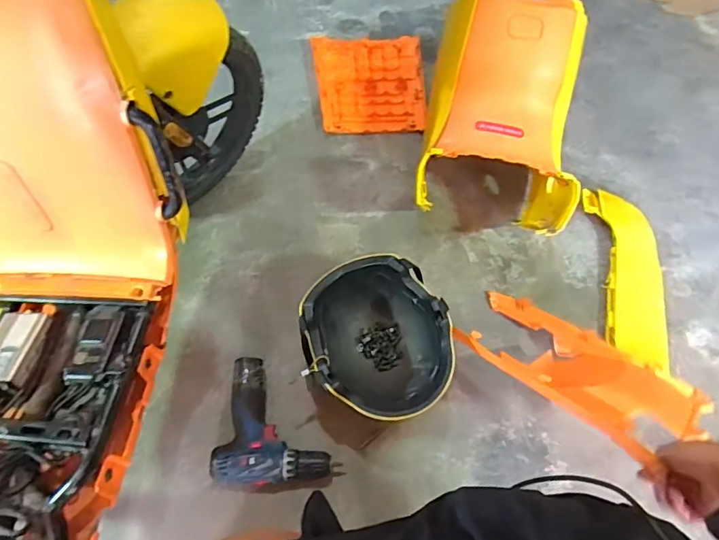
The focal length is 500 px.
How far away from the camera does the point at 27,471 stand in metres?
0.59

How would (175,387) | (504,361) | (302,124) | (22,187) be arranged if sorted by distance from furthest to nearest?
1. (302,124)
2. (175,387)
3. (504,361)
4. (22,187)

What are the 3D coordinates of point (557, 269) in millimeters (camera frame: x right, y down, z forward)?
(400, -1, 1016)

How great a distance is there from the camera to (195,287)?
3.124 ft

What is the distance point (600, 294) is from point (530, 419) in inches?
11.73

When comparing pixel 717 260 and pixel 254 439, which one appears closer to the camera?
pixel 254 439

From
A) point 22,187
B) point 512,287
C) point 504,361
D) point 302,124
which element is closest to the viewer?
point 22,187

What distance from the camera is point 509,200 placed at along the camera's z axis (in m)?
1.11

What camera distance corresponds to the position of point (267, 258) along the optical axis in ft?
3.26

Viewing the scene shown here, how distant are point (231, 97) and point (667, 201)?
3.099 feet

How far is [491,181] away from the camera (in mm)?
1098

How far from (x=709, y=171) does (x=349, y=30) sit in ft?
3.11

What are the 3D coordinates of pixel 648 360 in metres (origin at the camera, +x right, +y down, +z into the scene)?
(0.492, 0.153, 0.857)

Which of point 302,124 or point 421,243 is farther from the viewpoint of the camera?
point 302,124

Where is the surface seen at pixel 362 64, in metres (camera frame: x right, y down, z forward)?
(0.008, -0.510, 1.250)

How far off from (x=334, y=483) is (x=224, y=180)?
64.5 centimetres

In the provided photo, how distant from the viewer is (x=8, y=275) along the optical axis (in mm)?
673

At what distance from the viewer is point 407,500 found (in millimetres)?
775

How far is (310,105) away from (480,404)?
2.539ft

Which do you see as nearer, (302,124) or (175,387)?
(175,387)

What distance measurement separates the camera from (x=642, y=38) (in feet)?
4.39

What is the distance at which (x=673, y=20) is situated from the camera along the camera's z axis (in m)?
1.37

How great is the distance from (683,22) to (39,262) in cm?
163.4
